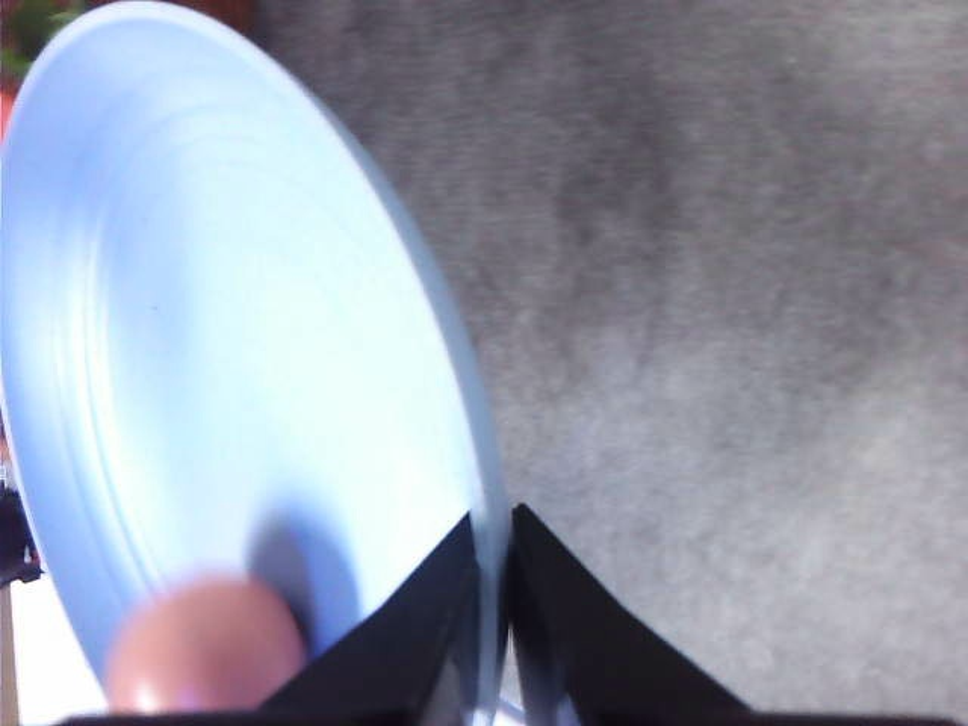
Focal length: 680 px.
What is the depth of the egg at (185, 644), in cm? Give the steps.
True size ≈ 4.7 cm
Edge pixels: (112, 648), (301, 639)
Apparent size = √((301 − 112)² + (648 − 639)²) = 189 px
Distance from the camera = focal length × true size / apparent size = 680 × 4.7 / 189 = 16.9 cm
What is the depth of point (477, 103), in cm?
21.7
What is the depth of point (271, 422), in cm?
17.3
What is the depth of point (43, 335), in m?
0.21
